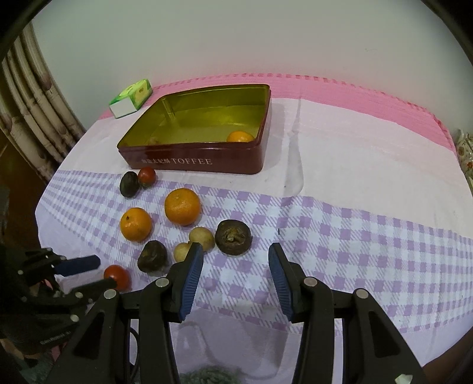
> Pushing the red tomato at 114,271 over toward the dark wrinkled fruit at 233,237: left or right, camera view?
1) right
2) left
1) right
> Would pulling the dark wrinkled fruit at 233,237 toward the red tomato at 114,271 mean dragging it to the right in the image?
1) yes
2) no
2) no
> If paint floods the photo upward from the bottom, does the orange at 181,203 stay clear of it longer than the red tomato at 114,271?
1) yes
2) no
1) yes
